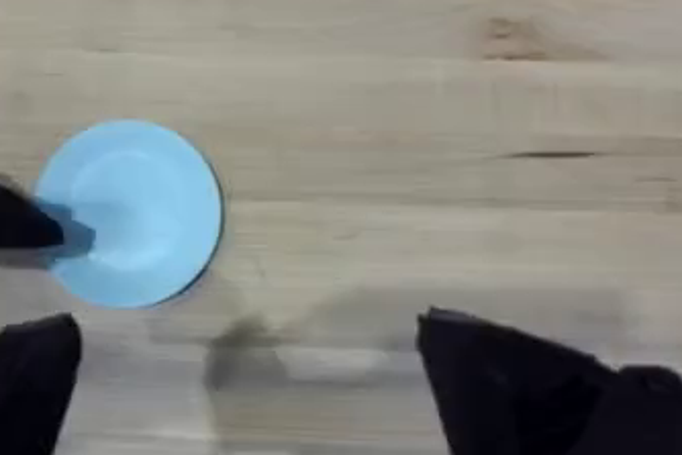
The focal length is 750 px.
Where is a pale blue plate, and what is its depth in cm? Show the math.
Position in the image: (137, 207)
Edge pixels: (83, 300), (169, 128)
Span in the image = √((169 − 83)² + (300 − 128)²) = 192 px
Physical span ≈ 11.6 cm
Distance from the camera = focal length × physical span ÷ span in the image = 750 × 11.6 ÷ 192 = 45.3 cm
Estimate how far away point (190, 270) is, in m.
0.446
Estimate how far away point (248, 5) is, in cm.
46.3
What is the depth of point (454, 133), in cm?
45.2
